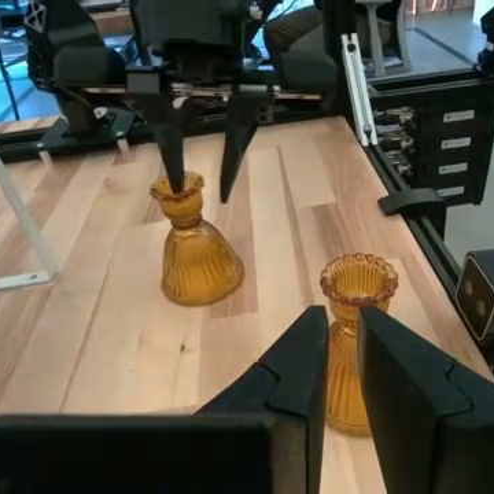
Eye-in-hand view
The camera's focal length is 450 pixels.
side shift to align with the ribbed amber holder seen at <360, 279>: right by 2.1 centimetres
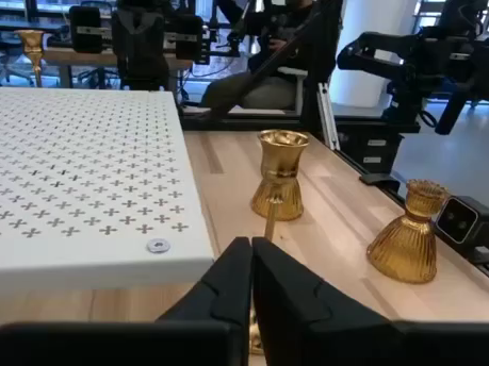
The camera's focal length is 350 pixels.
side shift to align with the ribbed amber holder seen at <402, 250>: right by 18.9 centimetres
